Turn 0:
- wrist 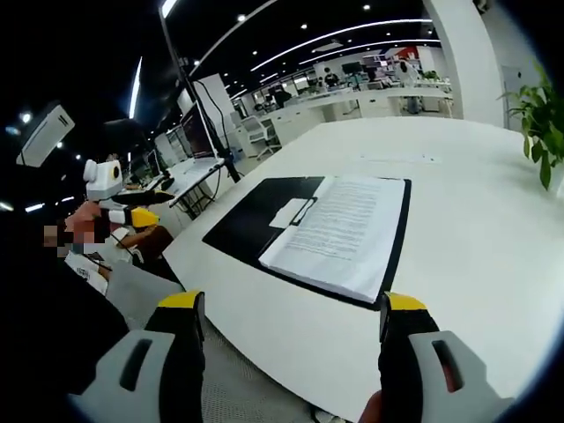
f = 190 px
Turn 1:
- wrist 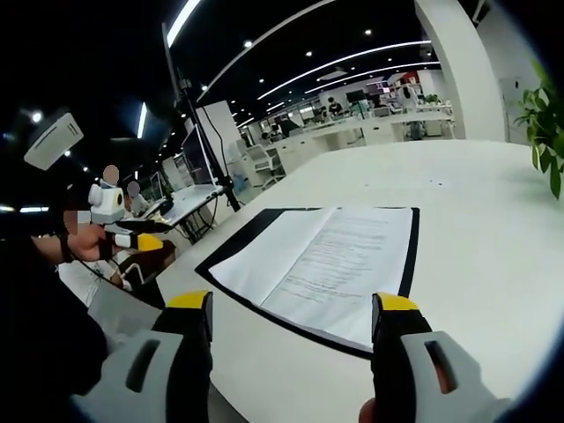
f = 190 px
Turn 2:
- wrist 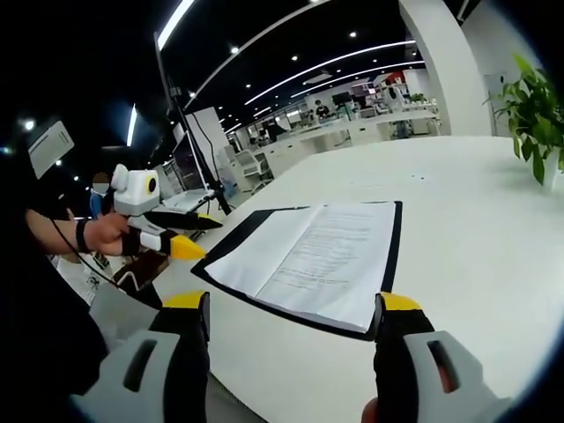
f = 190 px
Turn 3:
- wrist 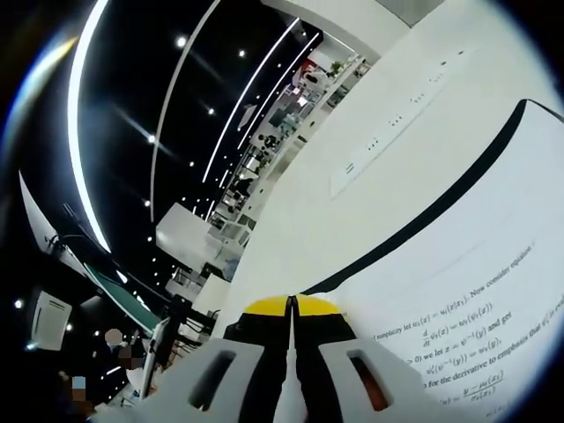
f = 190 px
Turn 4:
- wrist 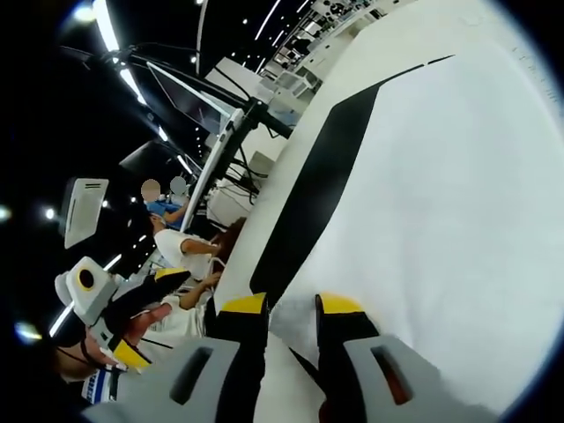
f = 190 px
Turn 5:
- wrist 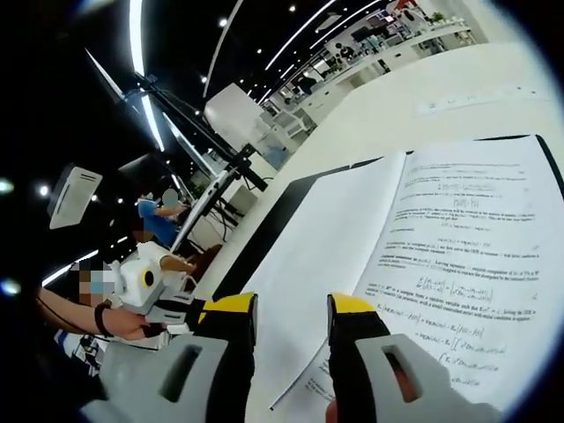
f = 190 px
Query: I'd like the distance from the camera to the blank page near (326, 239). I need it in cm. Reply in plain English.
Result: Close to 20.7 cm.
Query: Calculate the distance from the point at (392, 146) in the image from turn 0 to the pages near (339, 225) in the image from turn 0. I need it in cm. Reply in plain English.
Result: About 42.5 cm.
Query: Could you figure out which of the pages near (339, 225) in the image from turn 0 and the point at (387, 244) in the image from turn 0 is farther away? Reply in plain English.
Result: That's the pages near (339, 225) in the image from turn 0.
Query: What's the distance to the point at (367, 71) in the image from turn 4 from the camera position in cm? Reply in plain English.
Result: About 23.2 cm.
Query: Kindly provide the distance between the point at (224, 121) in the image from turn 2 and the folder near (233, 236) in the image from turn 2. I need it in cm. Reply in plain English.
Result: Straight line: 545.0 cm.
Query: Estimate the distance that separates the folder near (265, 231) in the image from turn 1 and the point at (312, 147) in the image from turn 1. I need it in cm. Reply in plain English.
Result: My estimate is 238.9 cm.
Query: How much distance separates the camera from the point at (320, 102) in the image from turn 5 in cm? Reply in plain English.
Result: About 221.3 cm.
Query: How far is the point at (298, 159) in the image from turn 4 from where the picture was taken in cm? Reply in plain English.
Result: Looks like 30.1 cm.
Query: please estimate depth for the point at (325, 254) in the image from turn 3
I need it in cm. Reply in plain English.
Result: Approximately 15.1 cm.
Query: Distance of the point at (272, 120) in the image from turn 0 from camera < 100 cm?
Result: No.
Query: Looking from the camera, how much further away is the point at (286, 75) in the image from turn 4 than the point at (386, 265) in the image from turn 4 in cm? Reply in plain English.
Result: Approximately 227.5 cm.
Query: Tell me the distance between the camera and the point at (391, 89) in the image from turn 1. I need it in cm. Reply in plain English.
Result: Close to 347.8 cm.
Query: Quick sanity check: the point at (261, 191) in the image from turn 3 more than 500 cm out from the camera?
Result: No.
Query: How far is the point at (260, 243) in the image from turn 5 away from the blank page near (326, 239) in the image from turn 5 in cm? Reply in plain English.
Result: 16.1 cm or so.
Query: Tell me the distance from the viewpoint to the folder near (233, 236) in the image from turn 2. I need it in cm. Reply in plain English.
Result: About 55.1 cm.
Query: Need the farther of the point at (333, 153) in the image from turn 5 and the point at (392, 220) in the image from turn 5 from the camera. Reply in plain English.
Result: I think the point at (333, 153) in the image from turn 5.
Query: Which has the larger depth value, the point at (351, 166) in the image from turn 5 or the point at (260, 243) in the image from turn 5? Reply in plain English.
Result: The point at (260, 243) in the image from turn 5, by depth.
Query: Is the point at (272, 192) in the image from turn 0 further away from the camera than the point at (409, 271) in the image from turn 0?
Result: Yes.
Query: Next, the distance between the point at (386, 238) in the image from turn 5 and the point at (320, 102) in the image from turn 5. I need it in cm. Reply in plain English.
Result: My estimate is 262.6 cm.
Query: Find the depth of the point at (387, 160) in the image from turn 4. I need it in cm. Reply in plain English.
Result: Close to 12.7 cm.
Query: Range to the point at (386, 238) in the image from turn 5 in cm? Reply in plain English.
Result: Roughly 14.3 cm.
